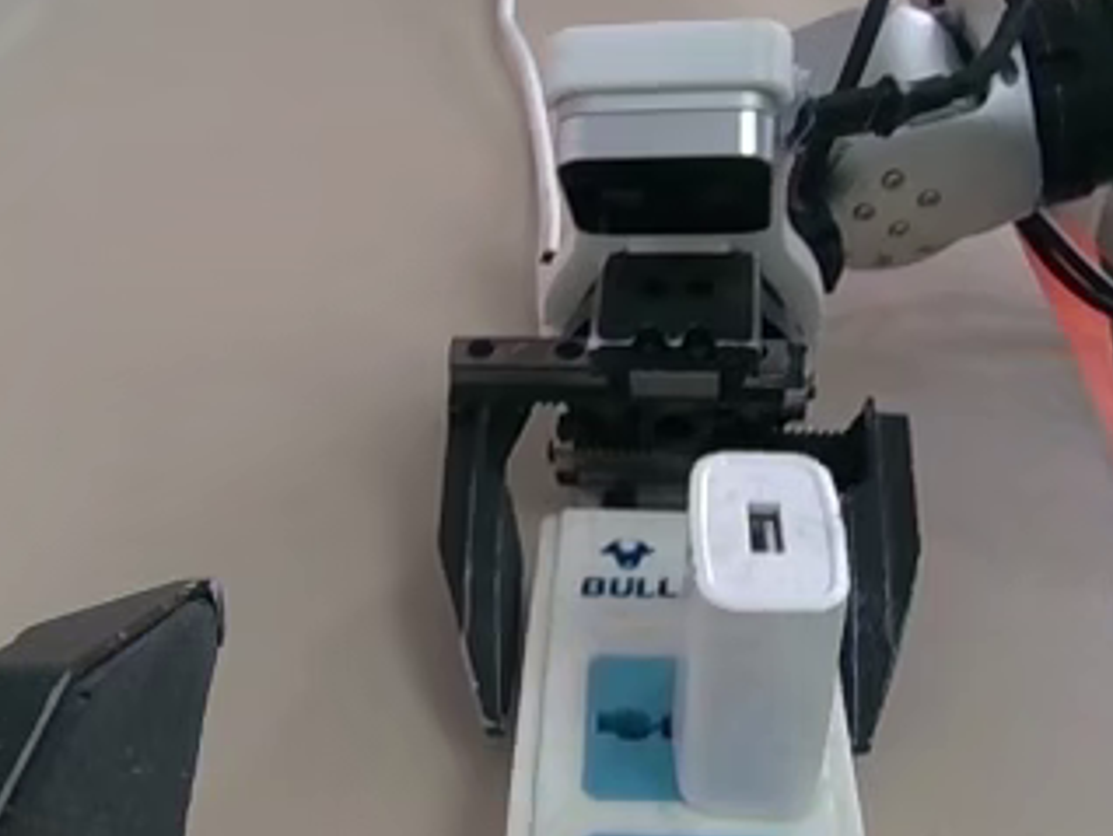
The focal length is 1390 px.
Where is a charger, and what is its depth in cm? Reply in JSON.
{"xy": [771, 617], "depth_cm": 20.2}
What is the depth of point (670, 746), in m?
0.238
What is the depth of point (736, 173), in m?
0.267
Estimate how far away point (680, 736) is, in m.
0.222
